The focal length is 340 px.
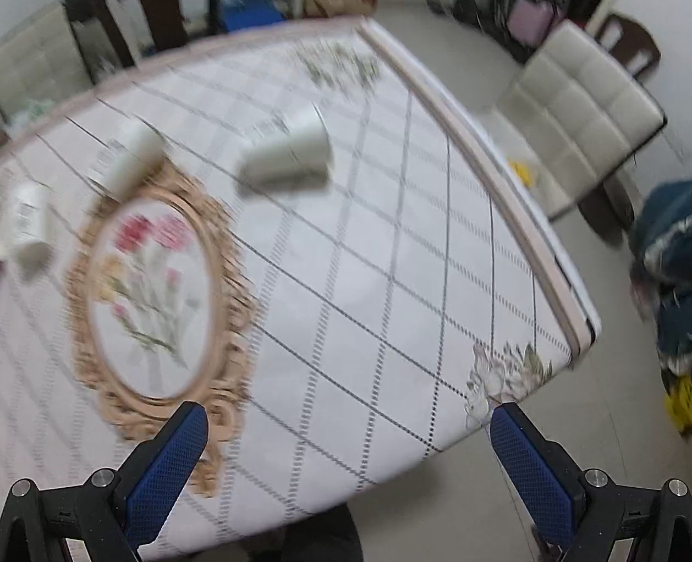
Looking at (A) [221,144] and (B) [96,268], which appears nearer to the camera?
(B) [96,268]

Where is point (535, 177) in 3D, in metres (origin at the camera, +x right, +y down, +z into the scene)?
(0.544, -0.308, 0.842)

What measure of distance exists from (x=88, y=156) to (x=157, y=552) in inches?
19.99

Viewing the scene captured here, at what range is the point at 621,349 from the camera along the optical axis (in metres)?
1.157

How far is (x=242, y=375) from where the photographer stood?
0.290 m

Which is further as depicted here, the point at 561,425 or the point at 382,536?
the point at 561,425

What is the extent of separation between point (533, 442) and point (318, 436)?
9.15 inches

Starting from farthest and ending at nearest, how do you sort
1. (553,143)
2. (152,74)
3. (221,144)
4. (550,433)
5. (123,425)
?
(550,433) → (553,143) → (152,74) → (221,144) → (123,425)

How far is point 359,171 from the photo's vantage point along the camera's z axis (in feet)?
1.277

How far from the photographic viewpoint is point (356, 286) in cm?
33.5

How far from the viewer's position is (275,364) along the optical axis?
11.72 inches

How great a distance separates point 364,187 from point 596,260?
1498mm

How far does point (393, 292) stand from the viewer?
1.106 feet

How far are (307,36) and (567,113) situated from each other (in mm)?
725

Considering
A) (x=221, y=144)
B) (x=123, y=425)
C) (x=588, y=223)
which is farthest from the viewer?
(x=588, y=223)

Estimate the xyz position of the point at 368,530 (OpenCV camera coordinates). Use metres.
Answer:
(0.067, 0.749, 0.822)

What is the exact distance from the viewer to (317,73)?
459 mm

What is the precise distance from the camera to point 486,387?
31.1cm

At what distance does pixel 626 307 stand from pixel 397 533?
1.456 metres

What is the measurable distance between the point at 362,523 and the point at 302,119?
1032 millimetres

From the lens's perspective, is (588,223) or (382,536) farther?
(588,223)

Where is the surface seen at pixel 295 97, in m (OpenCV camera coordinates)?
(-0.072, -0.265, 0.432)

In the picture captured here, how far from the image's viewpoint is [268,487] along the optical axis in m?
0.254
